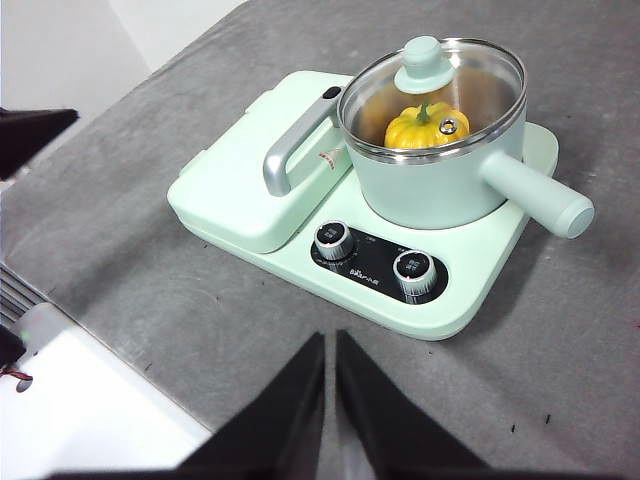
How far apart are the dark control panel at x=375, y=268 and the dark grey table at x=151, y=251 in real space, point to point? 325 mm
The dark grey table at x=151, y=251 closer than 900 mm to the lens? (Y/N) Y
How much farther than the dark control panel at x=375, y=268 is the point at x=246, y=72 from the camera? 428 mm
